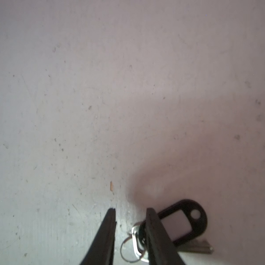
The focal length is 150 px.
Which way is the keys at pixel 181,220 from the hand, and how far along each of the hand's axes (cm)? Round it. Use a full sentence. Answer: For the jaws to reach the keys at pixel 181,220, they need to travel 4 cm right, 1 cm down and 0 cm forward.
